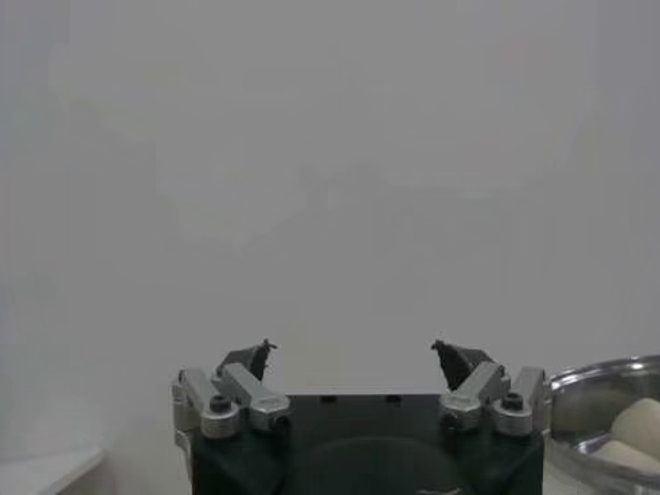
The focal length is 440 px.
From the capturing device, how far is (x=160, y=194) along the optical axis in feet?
2.24

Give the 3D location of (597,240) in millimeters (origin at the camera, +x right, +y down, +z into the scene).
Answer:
(387, -11, 640)

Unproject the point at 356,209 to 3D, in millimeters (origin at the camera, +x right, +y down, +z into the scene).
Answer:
(40, -57, 662)

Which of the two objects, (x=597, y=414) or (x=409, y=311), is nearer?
(x=597, y=414)

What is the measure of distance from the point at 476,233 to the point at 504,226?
0.137 feet

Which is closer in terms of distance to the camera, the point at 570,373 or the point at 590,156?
the point at 570,373

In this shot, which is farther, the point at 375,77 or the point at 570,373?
the point at 375,77

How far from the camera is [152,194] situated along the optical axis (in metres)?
0.68

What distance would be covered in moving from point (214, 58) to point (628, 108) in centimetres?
61.1

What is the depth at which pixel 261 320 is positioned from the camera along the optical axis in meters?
0.68

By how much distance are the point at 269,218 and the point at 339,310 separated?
0.568ft

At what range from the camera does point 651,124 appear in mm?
636

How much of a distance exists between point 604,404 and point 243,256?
1.620 feet

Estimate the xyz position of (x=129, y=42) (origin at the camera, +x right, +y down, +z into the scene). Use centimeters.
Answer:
(-30.8, -31.4, 68.0)

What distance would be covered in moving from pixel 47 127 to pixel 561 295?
82.2 cm

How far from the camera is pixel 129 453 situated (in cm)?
69.4

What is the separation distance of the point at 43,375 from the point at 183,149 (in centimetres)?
42.5

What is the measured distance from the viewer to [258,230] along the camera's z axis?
0.67m

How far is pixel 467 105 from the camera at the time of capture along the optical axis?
25.61 inches

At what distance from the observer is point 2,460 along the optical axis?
0.70 meters

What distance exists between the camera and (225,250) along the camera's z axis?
2.221 feet
